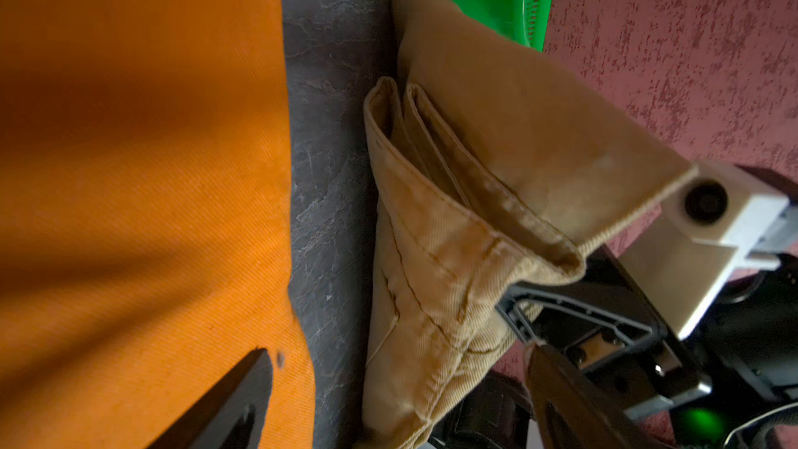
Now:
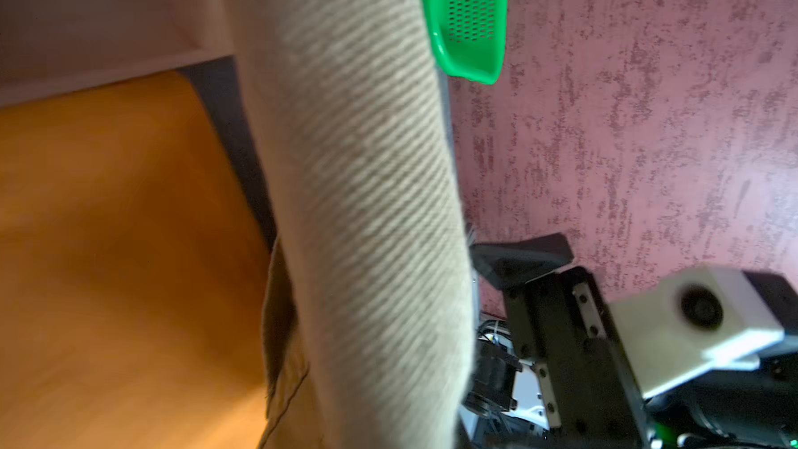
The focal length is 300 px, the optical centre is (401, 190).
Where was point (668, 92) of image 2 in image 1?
[693, 135]
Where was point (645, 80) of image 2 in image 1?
[671, 119]
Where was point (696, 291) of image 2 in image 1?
moved
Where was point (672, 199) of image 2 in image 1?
hidden
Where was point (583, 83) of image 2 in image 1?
hidden
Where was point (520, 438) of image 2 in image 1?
moved
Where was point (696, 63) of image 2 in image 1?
[724, 109]
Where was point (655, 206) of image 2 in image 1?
hidden
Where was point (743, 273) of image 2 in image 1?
moved
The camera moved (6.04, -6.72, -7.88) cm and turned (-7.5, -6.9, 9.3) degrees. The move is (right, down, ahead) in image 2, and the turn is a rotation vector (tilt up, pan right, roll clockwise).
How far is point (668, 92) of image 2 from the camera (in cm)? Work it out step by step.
Same point in image 1: (693, 135)
Lens distortion: small
Corrected for the turn = (693, 135) rotated by (7.5, 6.9, -9.3) degrees = (771, 22)
Parallax in x = 771 - 668 = 103 px
Pixels from centre = 771 - 401 = 370 px
Depth = (focal length * move right - pixels from centre * move ahead) / parallax = (300 * 6.04 - 370 * (-7.88)) / 103 = (1812 - (-2915.6)) / 103 = 4727.6 / 103 = 45.9 cm
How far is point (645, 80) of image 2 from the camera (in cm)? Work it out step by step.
Same point in image 1: (671, 119)
Lens distortion: small
Corrected for the turn = (671, 119) rotated by (7.5, 6.9, -9.3) degrees = (741, 8)
Parallax in x = 741 - 645 = 96 px
Pixels from centre = 741 - 401 = 340 px
Depth = (focal length * move right - pixels from centre * move ahead) / parallax = (300 * 6.04 - 340 * (-7.88)) / 96 = (1812 - (-2679.2)) / 96 = 4491.2 / 96 = 46.8 cm
